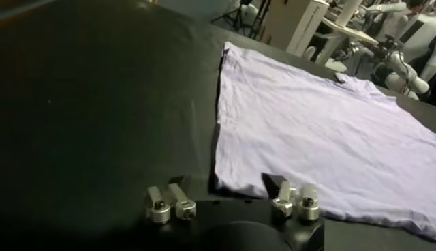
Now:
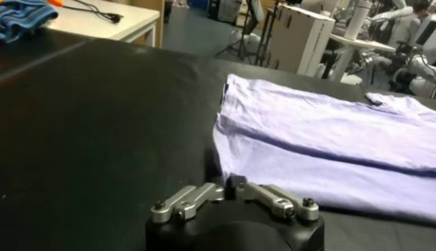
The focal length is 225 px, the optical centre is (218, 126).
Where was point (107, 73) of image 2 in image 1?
[113, 22]
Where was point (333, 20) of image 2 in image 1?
[327, 4]
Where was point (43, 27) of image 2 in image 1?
out of view
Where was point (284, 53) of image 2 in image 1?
[277, 30]
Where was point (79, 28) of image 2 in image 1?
out of view
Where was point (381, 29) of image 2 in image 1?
[375, 21]
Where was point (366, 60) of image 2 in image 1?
[353, 49]
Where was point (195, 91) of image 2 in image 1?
[190, 50]
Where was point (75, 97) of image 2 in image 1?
[87, 38]
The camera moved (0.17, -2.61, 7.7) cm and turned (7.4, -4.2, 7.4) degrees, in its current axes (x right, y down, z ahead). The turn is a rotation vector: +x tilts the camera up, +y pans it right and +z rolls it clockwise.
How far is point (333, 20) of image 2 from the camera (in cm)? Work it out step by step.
Match in image 1: (327, 4)
Lens distortion: small
Corrected for the turn = (327, 4) rotated by (-7.4, 4.2, -7.4) degrees = (326, 22)
Disparity in x = 326 − 333 = -7 px, too small to triangulate
Depth ≈ 114.1 cm
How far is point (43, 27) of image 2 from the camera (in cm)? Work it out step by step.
Match in image 1: out of view, so can't triangulate
Depth ≈ 53.6 cm
